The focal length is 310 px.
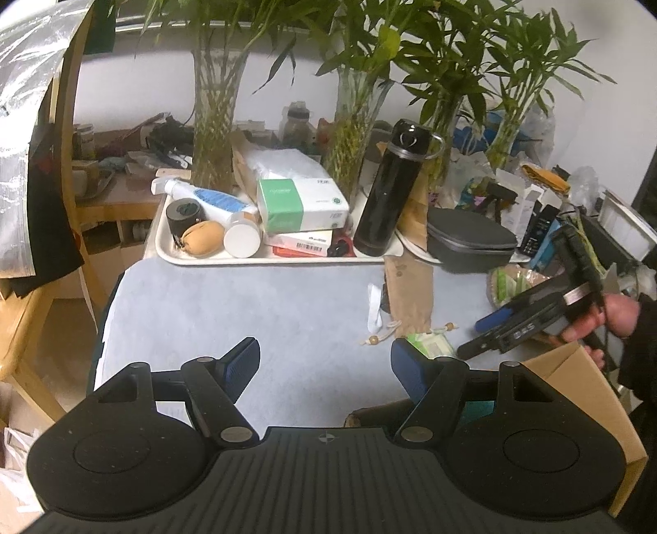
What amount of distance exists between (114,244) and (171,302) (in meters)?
0.54

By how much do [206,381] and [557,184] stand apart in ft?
3.39

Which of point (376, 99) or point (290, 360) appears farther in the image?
point (376, 99)

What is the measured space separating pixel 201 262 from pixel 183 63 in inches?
31.28

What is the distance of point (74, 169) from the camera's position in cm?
58.2

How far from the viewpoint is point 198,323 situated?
1.132 feet

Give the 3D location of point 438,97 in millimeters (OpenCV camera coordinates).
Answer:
(248, -386, 554)

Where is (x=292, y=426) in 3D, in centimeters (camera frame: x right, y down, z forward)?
(-3.3, 15.4, 27.9)

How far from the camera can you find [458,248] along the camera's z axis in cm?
50.0

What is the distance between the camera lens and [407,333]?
400mm

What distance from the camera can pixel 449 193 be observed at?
2.391 ft

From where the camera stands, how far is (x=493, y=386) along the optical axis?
85 mm

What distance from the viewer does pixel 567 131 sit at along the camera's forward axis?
3.241 ft

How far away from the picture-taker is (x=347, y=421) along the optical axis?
14.3 centimetres

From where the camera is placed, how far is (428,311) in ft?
1.42

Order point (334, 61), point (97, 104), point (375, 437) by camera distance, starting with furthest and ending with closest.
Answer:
1. point (97, 104)
2. point (334, 61)
3. point (375, 437)

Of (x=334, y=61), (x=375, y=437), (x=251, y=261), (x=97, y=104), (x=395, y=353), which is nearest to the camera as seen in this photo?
(x=375, y=437)

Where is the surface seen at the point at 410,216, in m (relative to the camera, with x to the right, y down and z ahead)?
(0.162, -0.109, 0.560)

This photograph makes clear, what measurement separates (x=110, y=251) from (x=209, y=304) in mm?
561

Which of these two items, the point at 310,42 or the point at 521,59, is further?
the point at 310,42

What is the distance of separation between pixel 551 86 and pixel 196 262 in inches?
64.20

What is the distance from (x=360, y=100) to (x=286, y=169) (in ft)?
0.61

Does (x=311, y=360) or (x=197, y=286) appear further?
(x=197, y=286)
